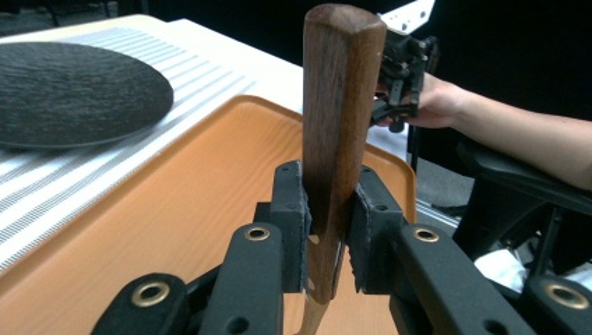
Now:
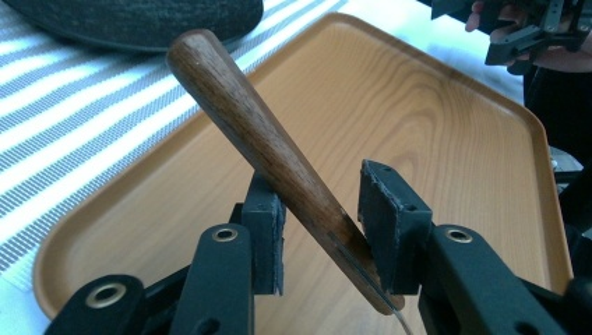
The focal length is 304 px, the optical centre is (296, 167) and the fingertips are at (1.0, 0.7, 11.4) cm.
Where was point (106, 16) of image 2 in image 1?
[29, 118]
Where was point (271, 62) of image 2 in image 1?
[180, 142]
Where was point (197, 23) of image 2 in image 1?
[114, 116]
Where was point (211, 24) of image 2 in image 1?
[126, 117]
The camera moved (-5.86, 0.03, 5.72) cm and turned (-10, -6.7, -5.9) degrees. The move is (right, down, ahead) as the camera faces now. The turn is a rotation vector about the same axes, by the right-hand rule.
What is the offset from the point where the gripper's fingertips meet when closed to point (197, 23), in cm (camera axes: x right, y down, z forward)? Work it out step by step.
Match in image 1: (114, 116)
Lens distortion: small
Corrected for the turn = (114, 116) rotated by (10, 6.7, 5.9) degrees = (160, 47)
Shift in x = 160 − 197 = -37 px
Pixels from centre = 160 − 296 = -136 px
Depth = (focal length × move right − pixels from centre × move ahead) / shift = (304 × (-5.86) − (-136) × 5.72) / (-37) = (-1781.44 − (-777.92)) / (-37) = -1003.52 / (-37) = 27.1 cm
Right of the camera ≈ -8.8 cm
Down from the camera ≈ -13.0 cm
From the fingertips = (right, down, depth) − fingertips = (-8.8, -13.0, 27.1) − (1.0, 0.7, 11.4) = (-9.8, -13.7, 15.7) cm
Would closing now pinch that exact spot? no
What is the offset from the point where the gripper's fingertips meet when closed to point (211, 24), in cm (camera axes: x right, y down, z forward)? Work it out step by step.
Match in image 1: (126, 117)
Lens distortion: small
Corrected for the turn = (126, 117) rotated by (10, 6.7, 5.9) degrees = (172, 49)
Shift in x = 172 − 211 = -39 px
Pixels from centre = 172 − 296 = -124 px
Depth = (focal length × move right − pixels from centre × move ahead) / shift = (304 × (-5.86) − (-124) × 5.72) / (-39) = (-1781.44 − (-709.28)) / (-39) = -1072.16 / (-39) = 27.5 cm
Right of the camera = (x − centre x) × depth / focal length = (211 − 296) × 27.5 / 304 = -7.7 cm
Down from the camera = (y − centre y) × depth / focal length = (24 − 167) × 27.5 / 304 = -12.9 cm
From the fingertips = (right, down, depth) − fingertips = (-7.7, -12.9, 27.5) − (1.0, 0.7, 11.4) = (-8.7, -13.6, 16.1) cm
Would closing now pinch that exact spot? no
